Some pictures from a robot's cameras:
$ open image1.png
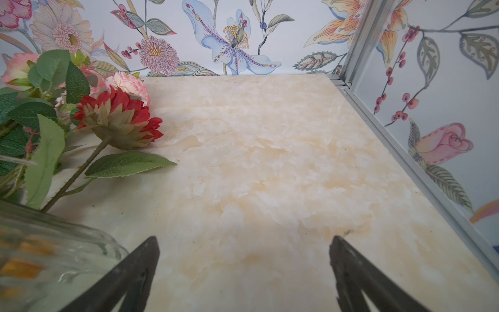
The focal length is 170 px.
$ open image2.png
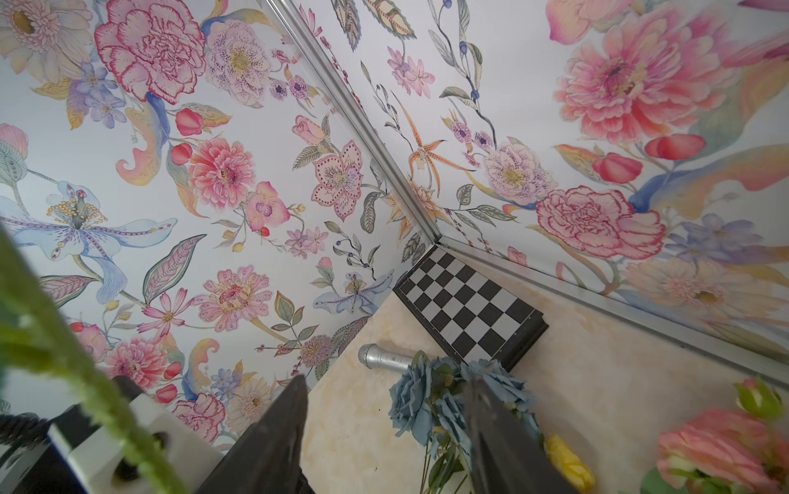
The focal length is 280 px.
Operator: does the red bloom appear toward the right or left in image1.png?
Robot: left
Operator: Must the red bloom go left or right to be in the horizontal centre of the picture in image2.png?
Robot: left
